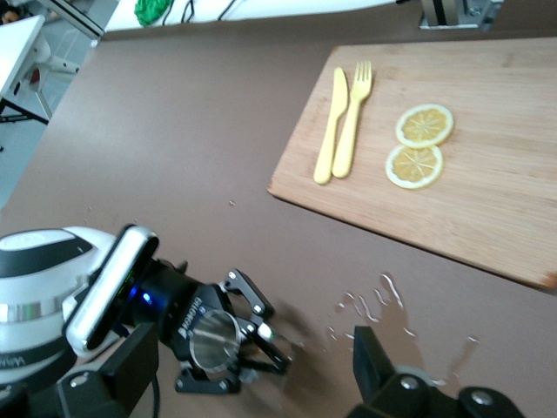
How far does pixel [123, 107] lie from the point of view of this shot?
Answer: Pixel [123, 107] sits about 85.6 cm away.
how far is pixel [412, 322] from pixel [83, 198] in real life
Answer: I'd say 79.3 cm.
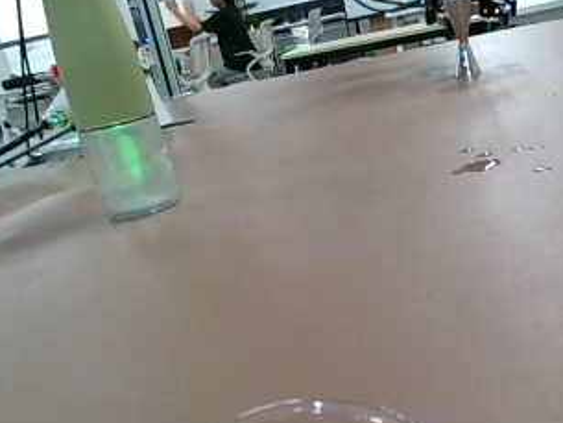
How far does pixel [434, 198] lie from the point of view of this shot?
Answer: Pixel [434, 198] sits about 50.3 cm away.
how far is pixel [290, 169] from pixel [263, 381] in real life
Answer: I'd say 43.2 cm.
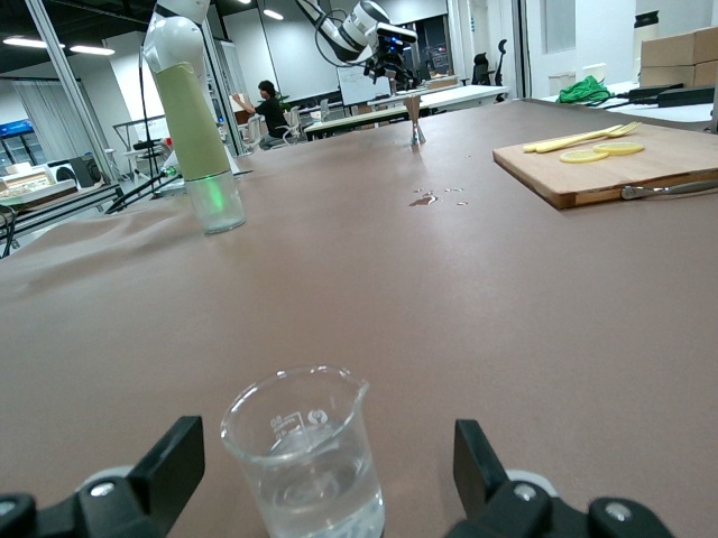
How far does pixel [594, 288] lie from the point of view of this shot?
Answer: Pixel [594, 288] sits about 29.0 cm away.
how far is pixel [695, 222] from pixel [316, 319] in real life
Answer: I'd say 31.8 cm.
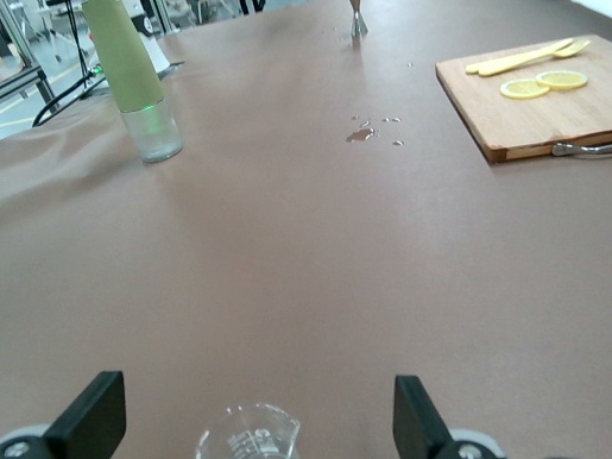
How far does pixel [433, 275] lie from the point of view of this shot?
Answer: Pixel [433, 275] sits about 37.0 cm away.
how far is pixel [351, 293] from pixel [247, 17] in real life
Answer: I'd say 156.1 cm.
